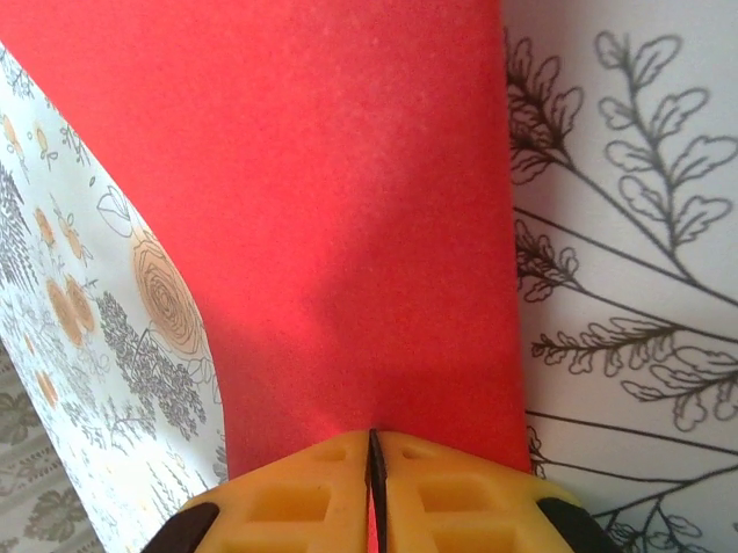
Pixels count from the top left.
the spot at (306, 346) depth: 97 millimetres
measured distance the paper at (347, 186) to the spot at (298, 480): 46 millimetres
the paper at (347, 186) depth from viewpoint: 72 millimetres
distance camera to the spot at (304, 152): 75 millimetres
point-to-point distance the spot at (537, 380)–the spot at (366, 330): 31 millimetres
